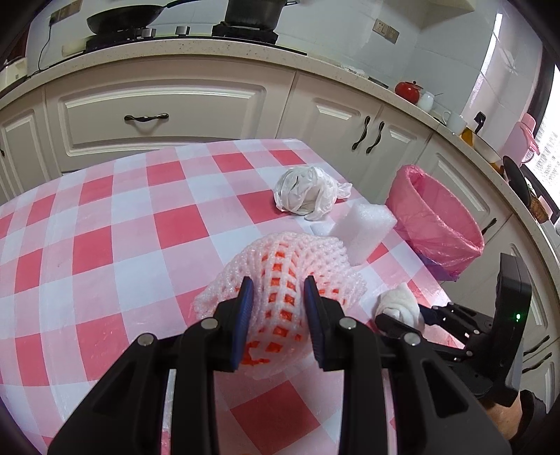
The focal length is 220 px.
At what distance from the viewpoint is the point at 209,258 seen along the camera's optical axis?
0.703 ft

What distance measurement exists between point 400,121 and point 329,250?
0.70 meters

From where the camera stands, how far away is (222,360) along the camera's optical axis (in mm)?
65

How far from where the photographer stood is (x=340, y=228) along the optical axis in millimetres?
222

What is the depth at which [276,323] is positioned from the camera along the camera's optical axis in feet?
0.34

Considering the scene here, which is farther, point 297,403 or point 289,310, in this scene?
point 297,403

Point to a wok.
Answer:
(122, 17)

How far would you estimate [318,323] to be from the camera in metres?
0.08

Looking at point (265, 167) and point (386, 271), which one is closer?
point (386, 271)

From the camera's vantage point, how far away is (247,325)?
0.316 ft

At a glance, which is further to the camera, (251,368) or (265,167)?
(265,167)

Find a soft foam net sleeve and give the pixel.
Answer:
[287,265]

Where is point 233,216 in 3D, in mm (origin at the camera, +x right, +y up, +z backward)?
(-57, 17, -263)

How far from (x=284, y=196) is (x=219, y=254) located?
4.21 inches

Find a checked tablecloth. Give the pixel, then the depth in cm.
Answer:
(104, 228), 19.6 cm

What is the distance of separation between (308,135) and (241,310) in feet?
1.97

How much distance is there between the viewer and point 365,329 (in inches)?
2.88

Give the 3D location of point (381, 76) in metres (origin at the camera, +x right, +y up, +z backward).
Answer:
(0.604, 0.910, -0.929)

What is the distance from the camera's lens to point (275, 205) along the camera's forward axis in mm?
297

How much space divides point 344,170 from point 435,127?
42.0cm
